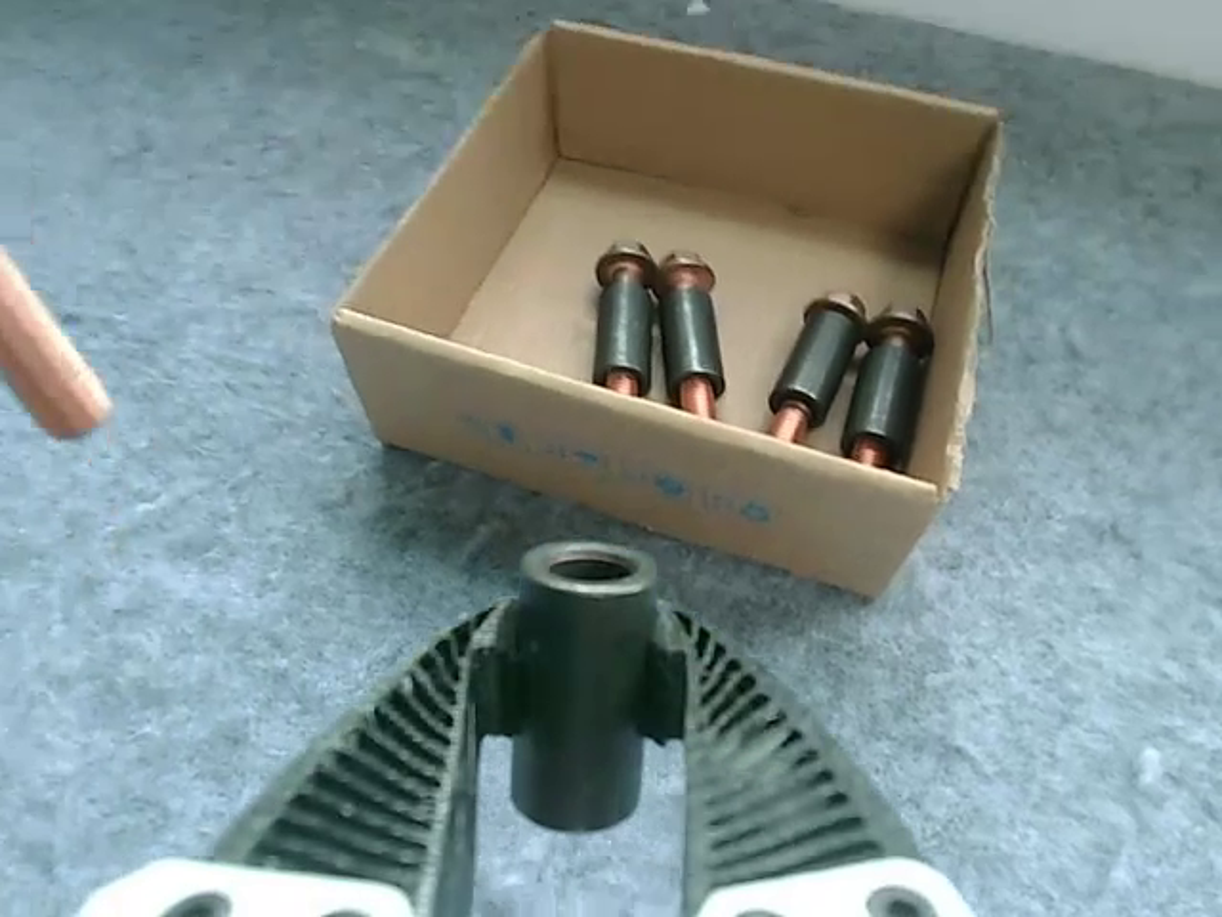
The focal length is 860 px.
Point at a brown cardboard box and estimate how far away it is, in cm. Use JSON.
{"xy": [812, 182], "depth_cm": 30.6}
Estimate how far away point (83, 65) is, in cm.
36.9
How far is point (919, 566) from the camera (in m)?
0.237
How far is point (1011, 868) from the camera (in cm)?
19.4
